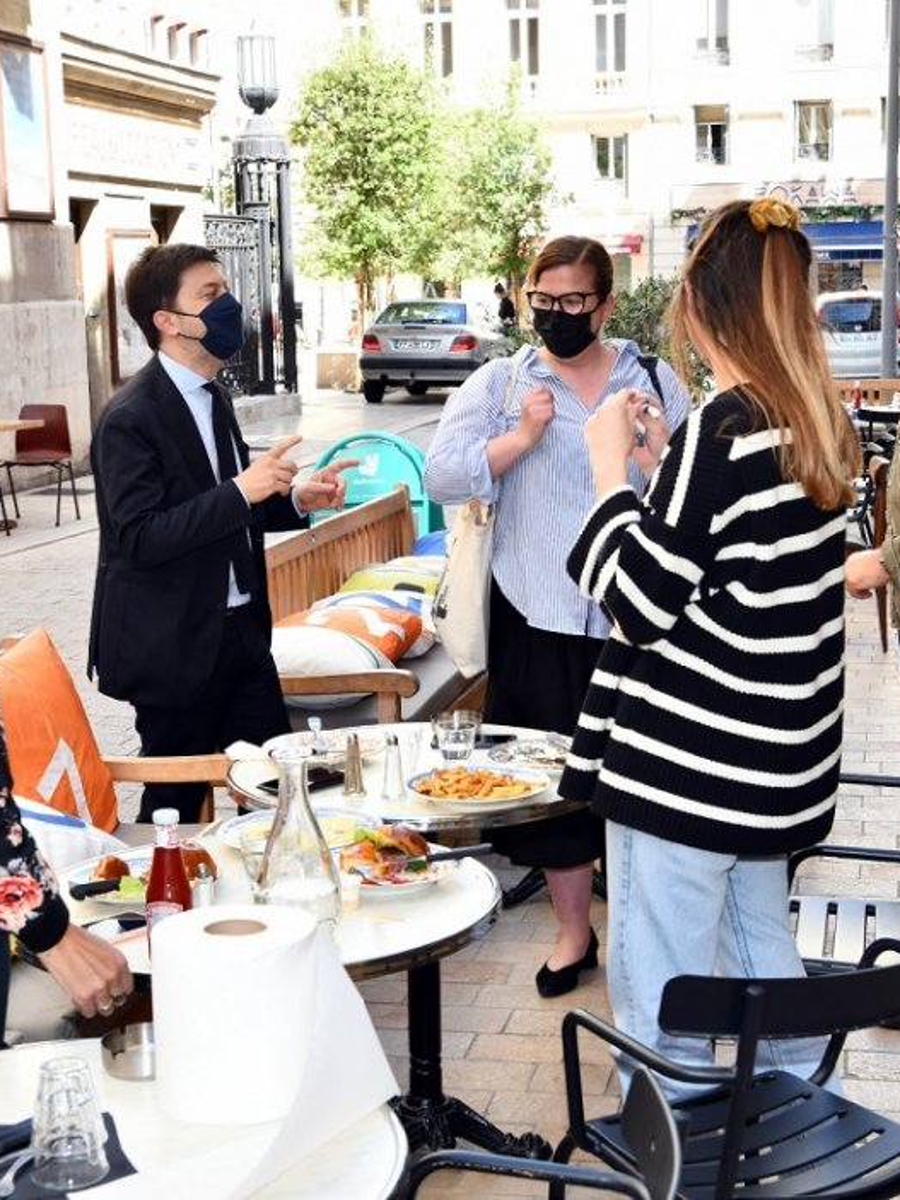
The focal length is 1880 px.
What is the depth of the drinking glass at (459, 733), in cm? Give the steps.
Endpoints: (456, 709), (456, 762)
True span ~ 13.2 cm
Apparent span = 762 - 709 = 53 px
Distance from the camera = focal length * true span / apparent span = 1880 * 13.2 / 53 = 468.2 cm
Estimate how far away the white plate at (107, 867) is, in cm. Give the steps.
Endpoints: (60, 884), (150, 865)
True span ~ 18.2 cm
Apparent span = sqrt((150 - 60)**2 + (884 - 865)**2) = 92 px
Distance from the camera = focal length * true span / apparent span = 1880 * 18.2 / 92 = 371.9 cm
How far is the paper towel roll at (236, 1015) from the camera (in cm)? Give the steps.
Endpoints: (236, 905), (236, 1125)
True span ~ 26.9 cm
Apparent span = 1125 - 905 = 220 px
Distance from the camera = focal length * true span / apparent span = 1880 * 26.9 / 220 = 229.9 cm
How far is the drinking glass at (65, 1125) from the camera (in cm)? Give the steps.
Endpoints: (64, 1056), (71, 1193)
True span ~ 16.7 cm
Apparent span = sqrt((71 - 64)**2 + (1193 - 1056)**2) = 137 px
Distance from the camera = focal length * true span / apparent span = 1880 * 16.7 / 137 = 229.2 cm
